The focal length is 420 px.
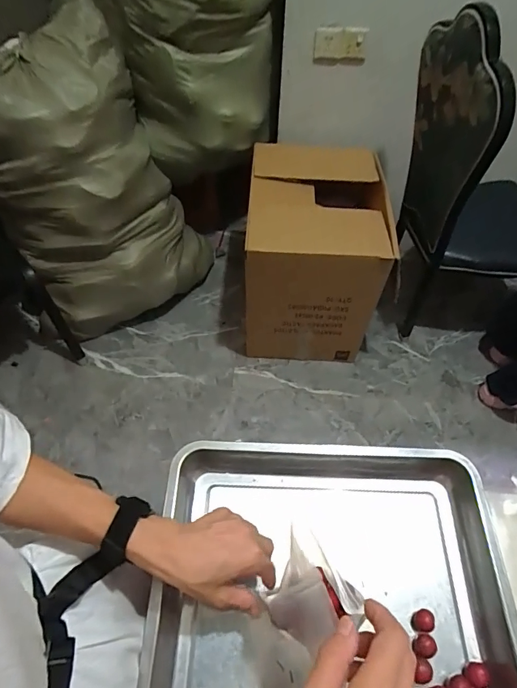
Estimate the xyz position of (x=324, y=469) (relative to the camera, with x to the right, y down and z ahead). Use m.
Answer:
(0.090, 0.170, 0.557)

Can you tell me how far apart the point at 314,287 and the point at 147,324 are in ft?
2.645

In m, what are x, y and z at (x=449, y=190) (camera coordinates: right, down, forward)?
(0.610, -0.489, 1.316)

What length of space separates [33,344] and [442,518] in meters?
1.672

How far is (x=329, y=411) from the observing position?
161.5 centimetres

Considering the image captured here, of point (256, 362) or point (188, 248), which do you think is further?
point (188, 248)

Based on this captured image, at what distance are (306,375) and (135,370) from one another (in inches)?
27.06

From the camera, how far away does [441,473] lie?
54.6 centimetres

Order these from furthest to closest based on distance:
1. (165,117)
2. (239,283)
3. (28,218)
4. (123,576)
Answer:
(239,283)
(165,117)
(28,218)
(123,576)

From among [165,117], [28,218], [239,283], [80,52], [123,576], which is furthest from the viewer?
[239,283]

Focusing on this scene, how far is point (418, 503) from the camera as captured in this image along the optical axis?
55.4 cm

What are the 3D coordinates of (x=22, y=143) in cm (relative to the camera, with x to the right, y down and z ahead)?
(-67.0, -57.1, 120.3)

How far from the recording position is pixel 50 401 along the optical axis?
159.3 cm

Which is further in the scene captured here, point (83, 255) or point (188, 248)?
point (188, 248)

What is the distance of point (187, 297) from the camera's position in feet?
6.205

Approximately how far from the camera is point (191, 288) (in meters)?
1.949

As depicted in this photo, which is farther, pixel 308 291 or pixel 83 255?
pixel 83 255

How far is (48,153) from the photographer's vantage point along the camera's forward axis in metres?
1.222

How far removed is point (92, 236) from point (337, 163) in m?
0.883

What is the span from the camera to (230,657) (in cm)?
45.2

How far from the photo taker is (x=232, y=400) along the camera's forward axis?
1.601 m

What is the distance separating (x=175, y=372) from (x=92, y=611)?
130.4 cm

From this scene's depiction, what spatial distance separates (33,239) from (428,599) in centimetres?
151.8
